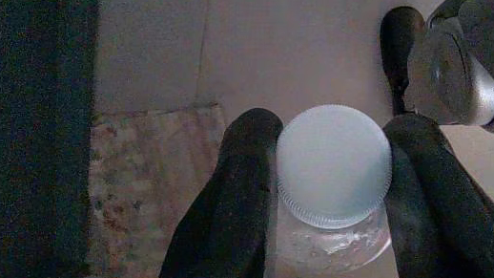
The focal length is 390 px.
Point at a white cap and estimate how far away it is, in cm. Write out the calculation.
Position in the image: (333, 151)
Edge pixels: (333, 105), (333, 228)
Apparent span = 228 - 105 = 123 px
Real span: about 2.8 cm
Distance = focal length * real span / apparent span = 390 * 2.8 / 123 = 8.9 cm
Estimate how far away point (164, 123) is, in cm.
66.8
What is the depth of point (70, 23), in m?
0.63
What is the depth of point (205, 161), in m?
0.68
